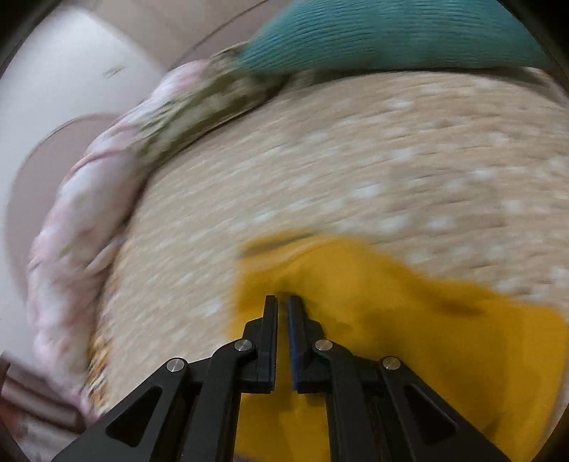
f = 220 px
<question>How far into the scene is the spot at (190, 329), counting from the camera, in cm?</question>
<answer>About 19.6 cm.</answer>
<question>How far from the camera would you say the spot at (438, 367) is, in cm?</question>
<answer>About 7.5 cm.</answer>
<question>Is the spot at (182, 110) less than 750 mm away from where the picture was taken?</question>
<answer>Yes.</answer>
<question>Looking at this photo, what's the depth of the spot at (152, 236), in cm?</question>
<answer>About 33.6 cm.</answer>
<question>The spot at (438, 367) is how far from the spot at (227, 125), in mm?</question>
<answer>About 410 mm.</answer>
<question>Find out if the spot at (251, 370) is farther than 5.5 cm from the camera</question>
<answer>Yes.</answer>
